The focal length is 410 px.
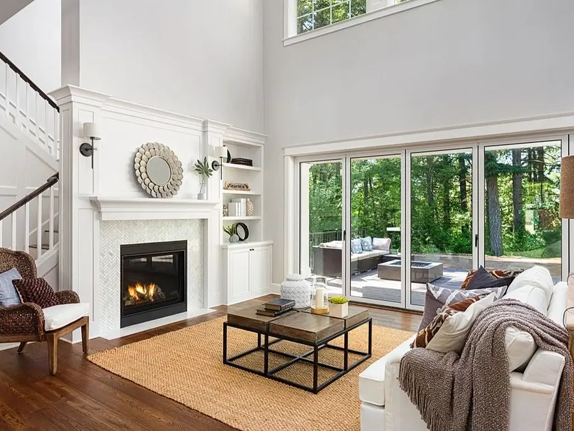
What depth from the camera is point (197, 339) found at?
13.6ft

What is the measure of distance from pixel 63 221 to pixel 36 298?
2.82 ft

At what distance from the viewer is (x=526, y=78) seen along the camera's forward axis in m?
4.57

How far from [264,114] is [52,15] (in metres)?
3.53

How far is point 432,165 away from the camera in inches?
209

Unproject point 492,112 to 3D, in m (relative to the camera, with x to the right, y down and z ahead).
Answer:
(2.32, -1.16, 4.78)

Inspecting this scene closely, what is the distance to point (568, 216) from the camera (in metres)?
1.80

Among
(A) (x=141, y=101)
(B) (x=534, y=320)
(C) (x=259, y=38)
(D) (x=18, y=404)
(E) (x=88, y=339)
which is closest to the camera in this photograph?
(B) (x=534, y=320)

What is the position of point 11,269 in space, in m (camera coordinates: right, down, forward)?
(-2.41, 0.47, 3.55)

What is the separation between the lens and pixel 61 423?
2486mm

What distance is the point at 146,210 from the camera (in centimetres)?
457

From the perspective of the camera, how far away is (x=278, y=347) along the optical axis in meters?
3.92

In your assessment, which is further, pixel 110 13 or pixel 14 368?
pixel 110 13

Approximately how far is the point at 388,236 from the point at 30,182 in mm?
4644

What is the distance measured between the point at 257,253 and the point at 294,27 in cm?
352

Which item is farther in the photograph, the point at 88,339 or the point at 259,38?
the point at 259,38

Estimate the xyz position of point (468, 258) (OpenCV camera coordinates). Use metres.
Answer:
(2.17, 0.52, 5.05)

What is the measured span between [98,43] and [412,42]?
371 centimetres

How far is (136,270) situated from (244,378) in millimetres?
2186

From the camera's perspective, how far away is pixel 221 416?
2604 mm

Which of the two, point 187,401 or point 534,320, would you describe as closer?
point 534,320

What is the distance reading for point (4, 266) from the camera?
11.6 ft

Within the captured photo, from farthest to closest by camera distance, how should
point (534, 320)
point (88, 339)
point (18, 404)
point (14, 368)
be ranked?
point (88, 339) > point (14, 368) > point (18, 404) > point (534, 320)
